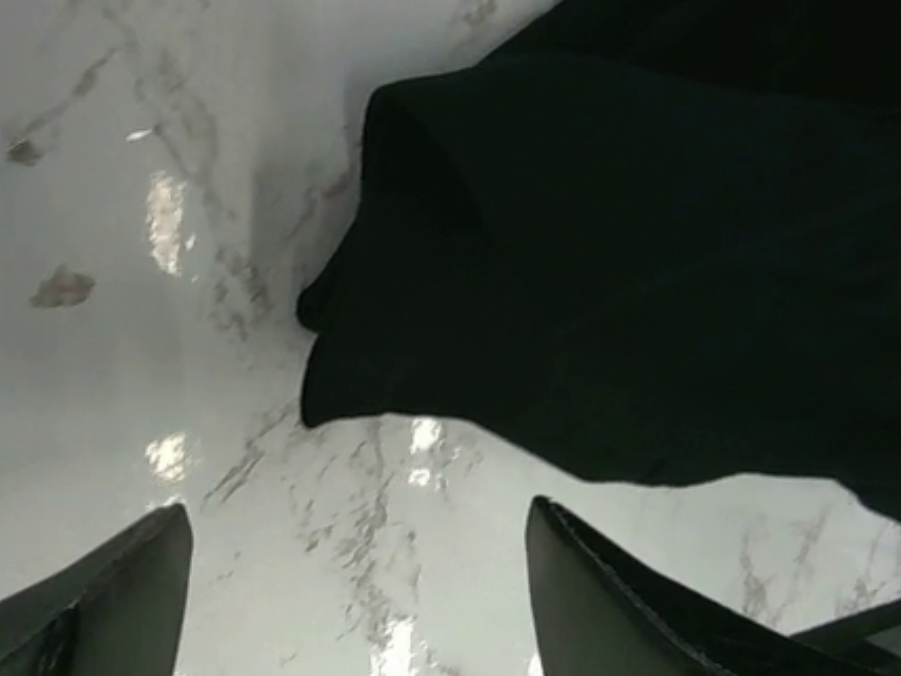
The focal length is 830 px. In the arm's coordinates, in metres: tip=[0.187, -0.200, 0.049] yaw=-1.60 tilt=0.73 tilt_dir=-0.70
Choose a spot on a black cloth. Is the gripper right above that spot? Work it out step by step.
Black cloth: at (811, 131)
Going straight down, the gripper lands at: (268, 456)
Gap right in the picture ≈ 0.079 m
Gap up in the picture ≈ 0.067 m
Picture right, in the arm's axes = (cos(yaw), sin(yaw)) = (cos(-1.60), sin(-1.60)) = (-0.029, -1.000)
Picture up, in the arm's axes = (-sin(yaw), cos(yaw)) = (1.000, -0.029)
Move = gap right × picture right + gap up × picture up = 0.079 × (-0.029, -1.000) + 0.067 × (1.000, -0.029) = (0.065, -0.081) m
New position = tip + move = (0.187, -0.200) + (0.065, -0.081) = (0.252, -0.281) m
Length of the move = √(0.065² + (-0.081)²) = 0.104 m
Lined up (within 0.02 m)? 0.104 ≥ 0.02, so no
